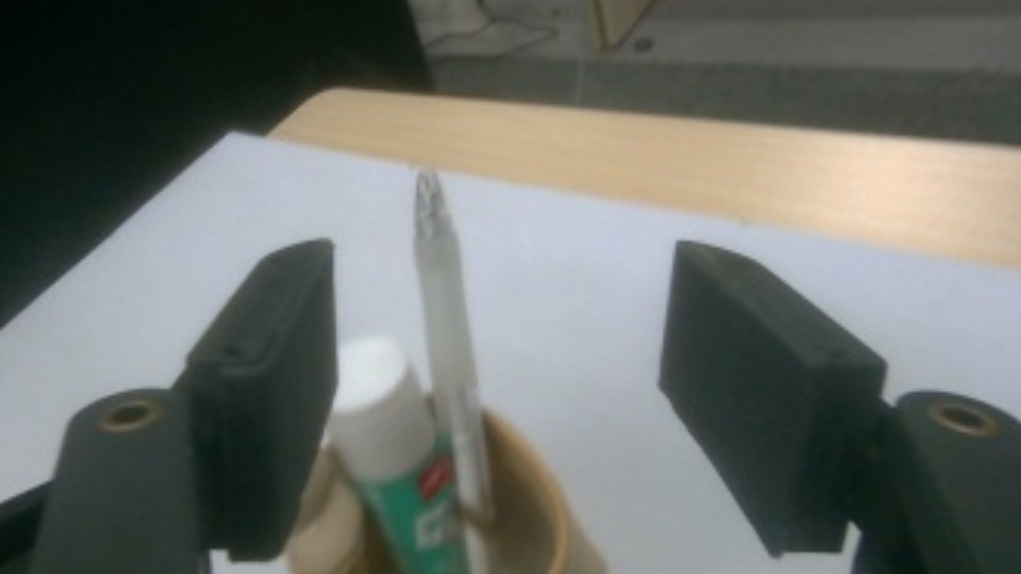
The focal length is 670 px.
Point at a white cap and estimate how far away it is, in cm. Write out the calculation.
Location: (380, 424)
Edge pixels: (348, 343), (399, 472)
Apparent span = √((399 - 348)² + (472 - 343)²) = 139 px
Real span ≈ 3.4 cm
Depth = focal length · real span / apparent span = 670 · 3.4 / 139 = 16.4 cm
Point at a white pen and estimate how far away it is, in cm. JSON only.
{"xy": [458, 405], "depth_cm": 16.9}
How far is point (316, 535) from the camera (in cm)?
16.3
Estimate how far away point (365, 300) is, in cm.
34.4
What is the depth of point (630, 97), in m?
1.602
